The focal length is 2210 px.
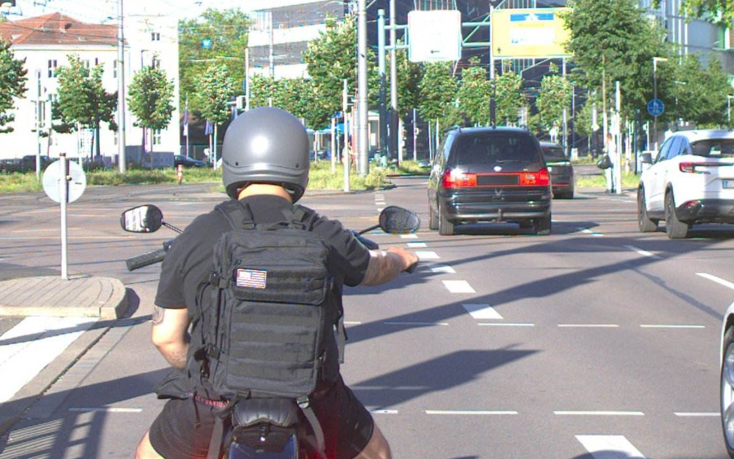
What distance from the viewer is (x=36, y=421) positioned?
1177cm

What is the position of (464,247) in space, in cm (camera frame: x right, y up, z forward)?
(132, -24, 2976)

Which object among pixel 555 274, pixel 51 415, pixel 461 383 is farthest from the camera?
pixel 555 274

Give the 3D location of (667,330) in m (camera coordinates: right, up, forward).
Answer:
(2.45, -0.82, 18.04)

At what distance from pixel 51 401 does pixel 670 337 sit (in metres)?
6.30

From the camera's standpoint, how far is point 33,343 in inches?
629

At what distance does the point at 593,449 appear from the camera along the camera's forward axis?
10987 mm

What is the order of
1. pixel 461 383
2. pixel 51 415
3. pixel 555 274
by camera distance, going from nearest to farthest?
pixel 51 415 → pixel 461 383 → pixel 555 274

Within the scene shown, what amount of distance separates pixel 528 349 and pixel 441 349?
0.64 meters

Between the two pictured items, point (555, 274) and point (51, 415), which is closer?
point (51, 415)

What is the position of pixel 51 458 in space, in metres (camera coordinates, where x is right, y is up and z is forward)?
(-1.50, -1.08, 10.48)

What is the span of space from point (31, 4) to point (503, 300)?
7003mm

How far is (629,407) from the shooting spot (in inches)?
501

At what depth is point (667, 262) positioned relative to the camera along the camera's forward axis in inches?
1052

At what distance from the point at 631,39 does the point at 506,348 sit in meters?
59.9

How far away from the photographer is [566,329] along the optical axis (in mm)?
17951

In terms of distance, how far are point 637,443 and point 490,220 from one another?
22.3m

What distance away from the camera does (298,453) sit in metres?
5.91

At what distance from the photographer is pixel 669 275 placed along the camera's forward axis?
79.5 ft

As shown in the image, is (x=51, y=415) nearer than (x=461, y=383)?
Yes

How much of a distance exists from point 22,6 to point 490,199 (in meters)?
19.0

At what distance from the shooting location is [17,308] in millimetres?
18155
